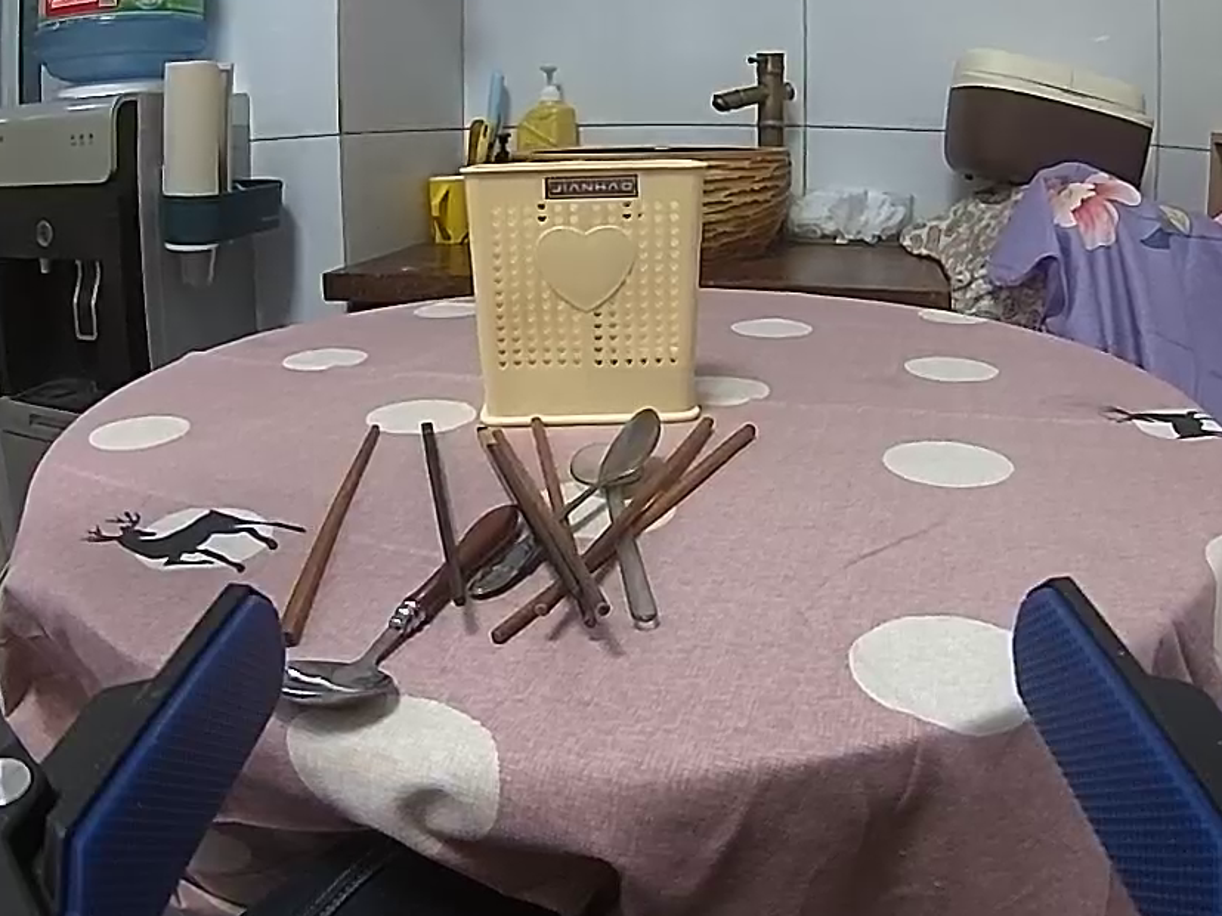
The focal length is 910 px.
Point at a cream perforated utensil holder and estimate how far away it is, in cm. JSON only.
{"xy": [582, 251], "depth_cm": 51.8}
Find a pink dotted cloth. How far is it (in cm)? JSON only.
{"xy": [862, 899], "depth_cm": 25.7}
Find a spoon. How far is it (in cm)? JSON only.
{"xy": [631, 451], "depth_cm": 43.9}
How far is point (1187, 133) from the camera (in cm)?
126.6
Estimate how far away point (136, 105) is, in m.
0.956
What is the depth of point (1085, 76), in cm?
113.1
